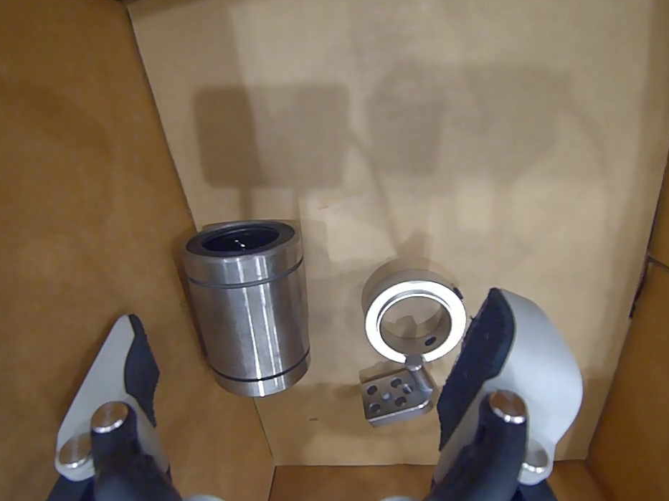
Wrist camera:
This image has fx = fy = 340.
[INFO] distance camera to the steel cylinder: 13.4 centimetres
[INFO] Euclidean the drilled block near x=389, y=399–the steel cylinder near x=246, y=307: 10.5 centimetres
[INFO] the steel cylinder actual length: 8.1 centimetres
